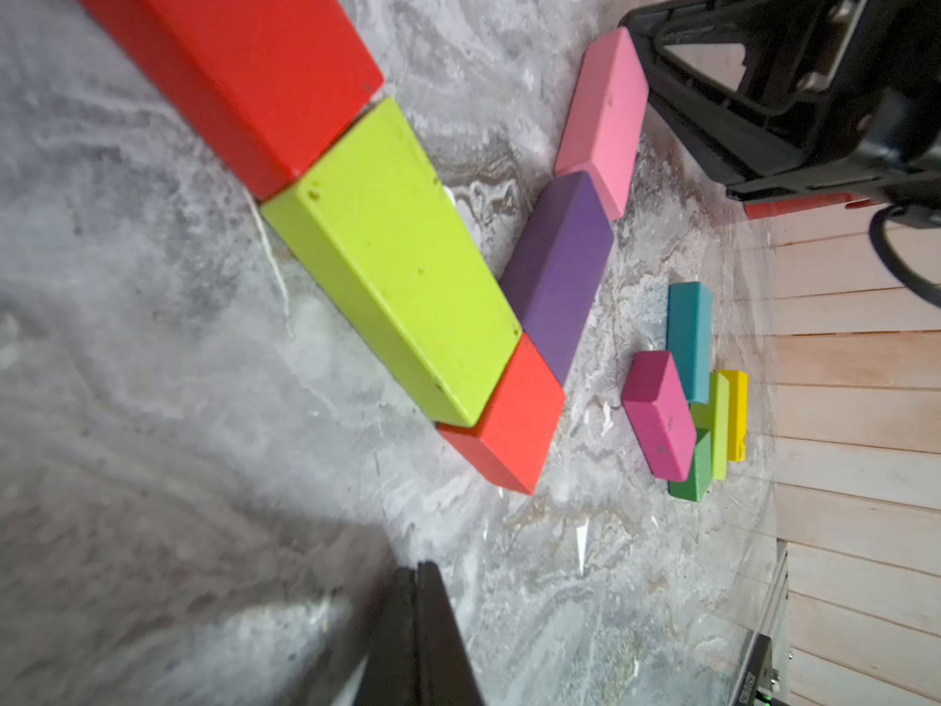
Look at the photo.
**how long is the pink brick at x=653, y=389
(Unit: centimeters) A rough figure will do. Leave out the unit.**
6

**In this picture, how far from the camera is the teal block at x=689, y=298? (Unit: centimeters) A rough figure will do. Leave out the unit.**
22

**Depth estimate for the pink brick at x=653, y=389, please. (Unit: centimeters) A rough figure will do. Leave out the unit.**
18

